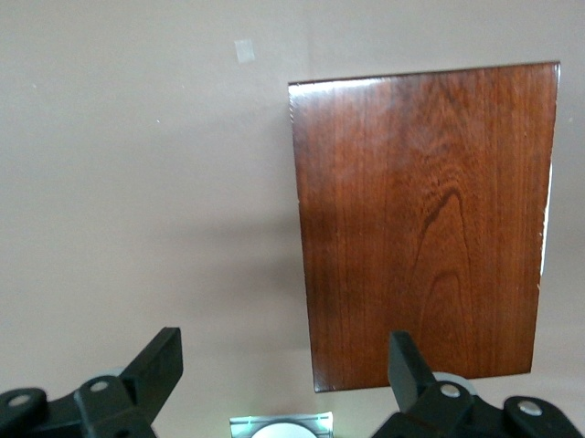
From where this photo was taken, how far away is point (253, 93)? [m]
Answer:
That's 0.529 metres.
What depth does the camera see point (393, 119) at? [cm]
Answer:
I'd say 33.9 centimetres.
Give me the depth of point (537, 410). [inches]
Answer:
That's 3.7 inches.
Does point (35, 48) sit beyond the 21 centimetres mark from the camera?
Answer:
Yep.
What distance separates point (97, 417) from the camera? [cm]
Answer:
Looks like 9.6 centimetres.
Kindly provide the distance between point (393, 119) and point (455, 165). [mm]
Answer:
approx 79 millimetres
